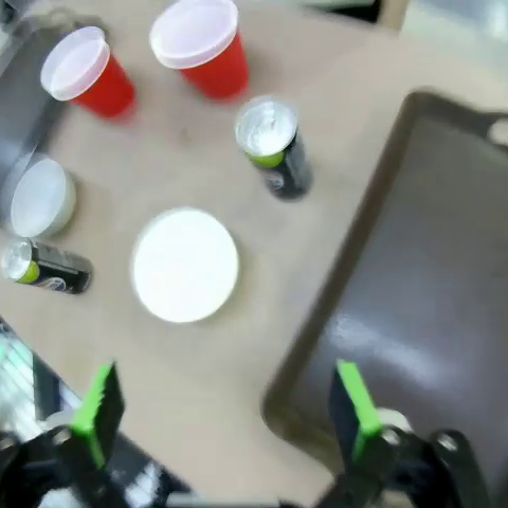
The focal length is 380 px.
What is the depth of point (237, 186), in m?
0.424
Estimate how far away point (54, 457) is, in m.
0.084
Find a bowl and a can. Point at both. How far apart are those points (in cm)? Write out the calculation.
Bowl: at (185, 266), depth ≈ 39.2 cm
Can: at (271, 146), depth ≈ 29.4 cm
Difference across the image ≈ 12.2 cm
Depth difference = 39.2 − 29.4 = 9.8 cm
Straight-line distance = √(difference across the image² + depth difference²) = √(12.2² + 9.8²) = 15.6 cm
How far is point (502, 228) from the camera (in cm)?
31.2
